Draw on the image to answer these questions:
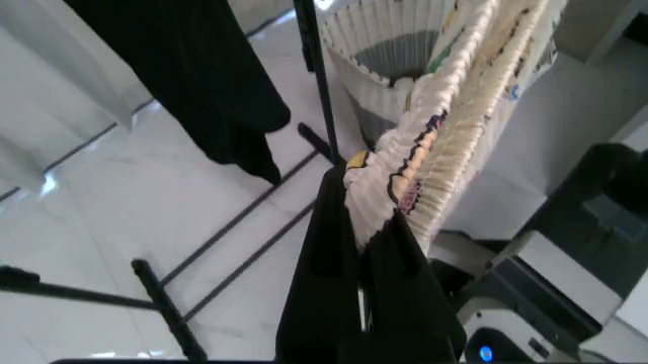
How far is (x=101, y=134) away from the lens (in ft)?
4.351

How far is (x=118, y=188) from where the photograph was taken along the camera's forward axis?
1.223m

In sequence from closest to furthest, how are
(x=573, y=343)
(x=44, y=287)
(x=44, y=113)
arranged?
(x=573, y=343), (x=44, y=287), (x=44, y=113)

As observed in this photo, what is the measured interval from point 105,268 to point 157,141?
50.3cm

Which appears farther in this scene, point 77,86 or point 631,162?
point 77,86

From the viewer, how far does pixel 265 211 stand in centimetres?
110.9

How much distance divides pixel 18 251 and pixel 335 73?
1337mm

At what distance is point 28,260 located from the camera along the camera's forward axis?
3.737 feet

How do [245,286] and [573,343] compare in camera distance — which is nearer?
[573,343]

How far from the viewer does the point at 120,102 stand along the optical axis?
1272 mm

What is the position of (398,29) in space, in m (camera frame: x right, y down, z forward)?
(0.221, -0.444, 0.927)

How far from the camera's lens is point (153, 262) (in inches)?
42.74

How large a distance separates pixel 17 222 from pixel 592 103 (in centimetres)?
213.0

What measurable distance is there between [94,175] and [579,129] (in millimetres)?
1770

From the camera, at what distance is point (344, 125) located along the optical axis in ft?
3.989

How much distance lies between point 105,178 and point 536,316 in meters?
1.390

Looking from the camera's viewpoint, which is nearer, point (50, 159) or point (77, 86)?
point (77, 86)

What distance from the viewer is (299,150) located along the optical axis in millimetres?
1197

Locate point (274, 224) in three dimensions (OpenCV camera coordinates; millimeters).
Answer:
(-150, 130, 1085)

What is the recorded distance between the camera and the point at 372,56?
3.241 feet

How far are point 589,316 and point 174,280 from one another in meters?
1.035

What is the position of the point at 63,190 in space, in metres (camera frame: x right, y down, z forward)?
(-0.981, 0.018, 1.243)

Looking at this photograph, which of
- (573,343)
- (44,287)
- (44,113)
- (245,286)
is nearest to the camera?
(573,343)
